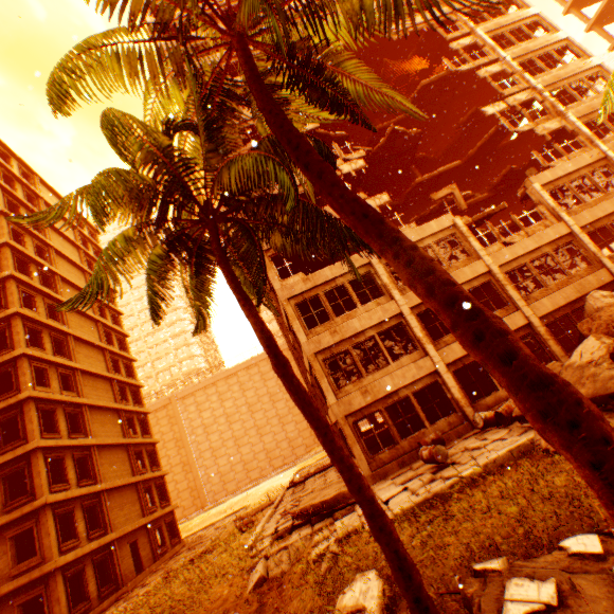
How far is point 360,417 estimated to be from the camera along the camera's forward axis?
14.6 m

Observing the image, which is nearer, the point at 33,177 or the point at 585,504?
the point at 585,504

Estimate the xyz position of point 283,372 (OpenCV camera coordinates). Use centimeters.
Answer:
(-32, 87, 457)

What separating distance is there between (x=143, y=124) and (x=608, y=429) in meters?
5.50

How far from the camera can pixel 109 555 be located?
21381mm

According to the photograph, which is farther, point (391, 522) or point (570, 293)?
point (570, 293)

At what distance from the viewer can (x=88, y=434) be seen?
955 inches

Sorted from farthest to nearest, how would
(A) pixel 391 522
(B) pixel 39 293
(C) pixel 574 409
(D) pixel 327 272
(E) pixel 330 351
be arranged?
(B) pixel 39 293, (D) pixel 327 272, (E) pixel 330 351, (A) pixel 391 522, (C) pixel 574 409

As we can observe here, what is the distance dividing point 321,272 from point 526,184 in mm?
12703

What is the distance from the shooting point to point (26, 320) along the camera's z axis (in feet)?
76.6

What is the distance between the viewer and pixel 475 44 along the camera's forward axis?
22.9 metres

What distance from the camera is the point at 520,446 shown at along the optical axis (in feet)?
29.5

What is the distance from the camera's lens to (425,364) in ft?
49.8

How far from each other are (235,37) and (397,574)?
8.55m

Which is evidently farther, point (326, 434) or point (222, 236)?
point (222, 236)

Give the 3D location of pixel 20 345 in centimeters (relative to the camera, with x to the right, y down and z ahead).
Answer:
(-1838, 246, 2174)

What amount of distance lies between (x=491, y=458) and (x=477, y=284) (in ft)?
32.3

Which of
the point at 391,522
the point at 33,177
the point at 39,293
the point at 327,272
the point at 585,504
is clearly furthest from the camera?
the point at 33,177

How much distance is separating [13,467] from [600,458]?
1035 inches

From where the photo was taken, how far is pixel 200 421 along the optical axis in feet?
189

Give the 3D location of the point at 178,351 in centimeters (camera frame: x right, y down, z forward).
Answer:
(-2724, 947, 7190)

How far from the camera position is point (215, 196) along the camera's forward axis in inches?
188

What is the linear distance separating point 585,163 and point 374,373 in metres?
17.0
